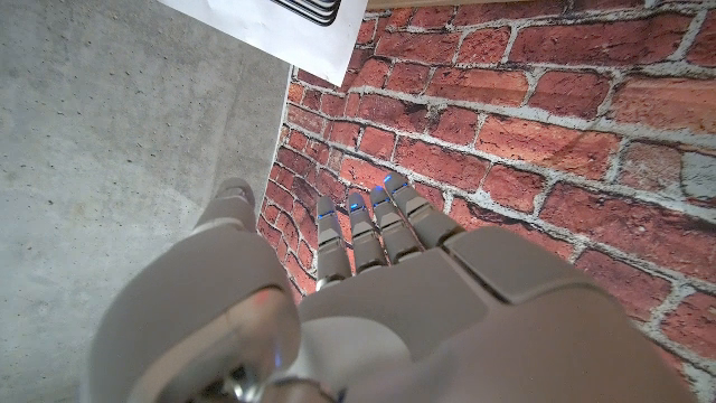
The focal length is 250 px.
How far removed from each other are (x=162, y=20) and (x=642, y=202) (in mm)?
955

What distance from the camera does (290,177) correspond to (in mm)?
896

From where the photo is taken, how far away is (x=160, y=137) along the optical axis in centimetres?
67.3

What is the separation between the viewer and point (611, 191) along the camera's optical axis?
32.3cm

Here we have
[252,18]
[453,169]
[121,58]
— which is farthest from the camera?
[121,58]

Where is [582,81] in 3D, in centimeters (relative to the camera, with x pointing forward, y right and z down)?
(35.2, 32.5, -16.3)

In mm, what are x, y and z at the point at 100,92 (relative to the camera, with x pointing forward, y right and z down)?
(570, -574, -241)

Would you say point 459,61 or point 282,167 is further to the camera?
point 282,167

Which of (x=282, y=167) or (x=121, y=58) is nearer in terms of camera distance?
(x=121, y=58)

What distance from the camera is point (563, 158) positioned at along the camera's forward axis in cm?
36.1

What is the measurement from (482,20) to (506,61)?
0.303 feet

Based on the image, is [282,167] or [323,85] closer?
[323,85]

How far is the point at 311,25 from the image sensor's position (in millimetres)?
257

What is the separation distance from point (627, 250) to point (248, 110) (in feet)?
2.99

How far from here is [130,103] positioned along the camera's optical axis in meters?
0.61

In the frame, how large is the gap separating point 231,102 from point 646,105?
88.5 cm

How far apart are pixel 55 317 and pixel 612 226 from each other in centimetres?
120.7

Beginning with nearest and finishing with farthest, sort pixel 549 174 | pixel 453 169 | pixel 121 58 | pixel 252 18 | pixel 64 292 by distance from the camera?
1. pixel 252 18
2. pixel 549 174
3. pixel 453 169
4. pixel 121 58
5. pixel 64 292

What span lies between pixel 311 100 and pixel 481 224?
66.2 centimetres

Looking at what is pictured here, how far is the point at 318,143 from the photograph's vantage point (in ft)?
2.72

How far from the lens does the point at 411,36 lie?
1.791ft

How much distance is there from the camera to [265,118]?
86.1 centimetres

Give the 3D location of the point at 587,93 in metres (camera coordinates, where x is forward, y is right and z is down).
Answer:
(0.347, 0.328, -0.145)
